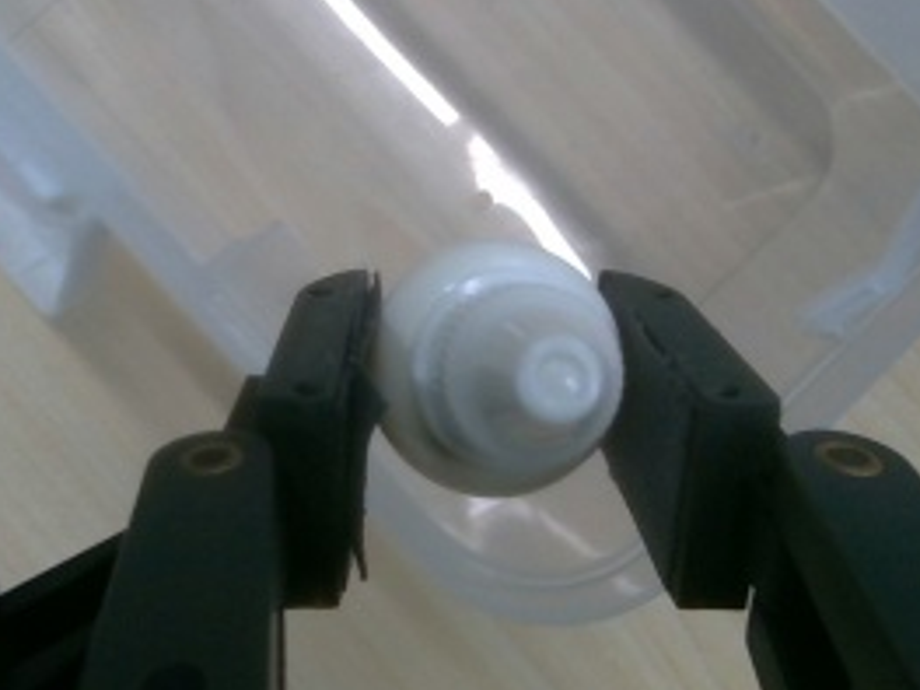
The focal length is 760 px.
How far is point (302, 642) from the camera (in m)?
0.24
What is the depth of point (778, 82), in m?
0.26
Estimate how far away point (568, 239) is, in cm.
24.8
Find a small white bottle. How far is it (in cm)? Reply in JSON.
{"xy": [498, 390], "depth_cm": 7.8}
